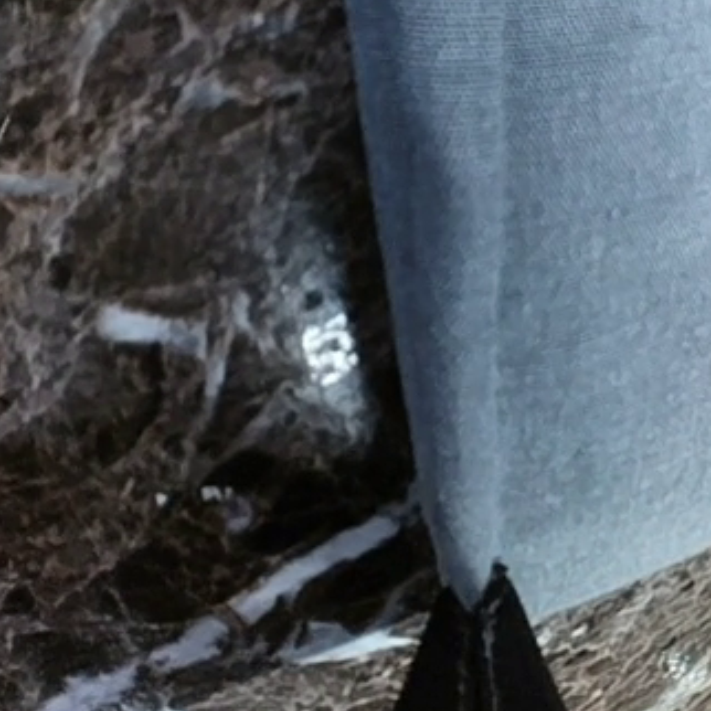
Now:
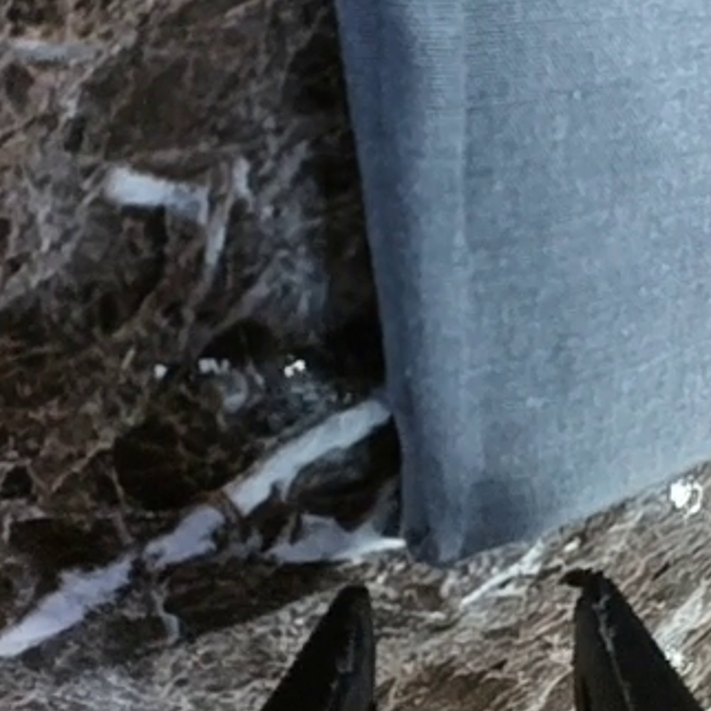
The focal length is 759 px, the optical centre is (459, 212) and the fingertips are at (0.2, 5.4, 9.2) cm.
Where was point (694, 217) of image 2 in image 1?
out of view
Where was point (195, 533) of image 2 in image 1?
[200, 641]
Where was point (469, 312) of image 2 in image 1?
[497, 429]
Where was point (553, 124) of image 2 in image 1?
[588, 244]
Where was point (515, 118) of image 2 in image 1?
[549, 240]
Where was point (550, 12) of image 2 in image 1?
[591, 128]
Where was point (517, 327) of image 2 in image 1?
[539, 435]
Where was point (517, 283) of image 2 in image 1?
[542, 398]
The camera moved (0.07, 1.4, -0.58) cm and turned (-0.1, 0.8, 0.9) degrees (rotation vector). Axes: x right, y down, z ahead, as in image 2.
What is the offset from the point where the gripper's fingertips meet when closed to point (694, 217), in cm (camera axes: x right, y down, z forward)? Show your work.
Match in image 1: out of view, so can't triangulate
Depth ≈ 9.3 cm
Right of the camera = (x - centre x) × depth / focal length = (694 - 459) × 9.3 / 759 = 2.9 cm
Down from the camera = (y - centre y) × depth / focal length = (217 - 212) × 9.3 / 759 = 0.1 cm
From the fingertips = (right, down, depth) - fingertips = (2.9, 0.1, 9.3) - (0.2, 5.4, 9.2) = (2.7, -5.3, 0.1) cm
If I closed now, would that point be between the fingertips? no
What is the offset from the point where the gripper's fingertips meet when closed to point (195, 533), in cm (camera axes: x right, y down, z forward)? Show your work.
Match in image 1: (200, 641)
Lens distortion: too large to triangulate
Depth ≈ 8.8 cm
Right of the camera ≈ -3.4 cm
Down from the camera ≈ 4.1 cm
From the fingertips = (right, down, depth) - fingertips = (-3.4, 4.1, 8.8) - (0.2, 5.4, 9.2) = (-3.6, -1.3, -0.4) cm
If I closed now, would that point be between the fingertips? maybe
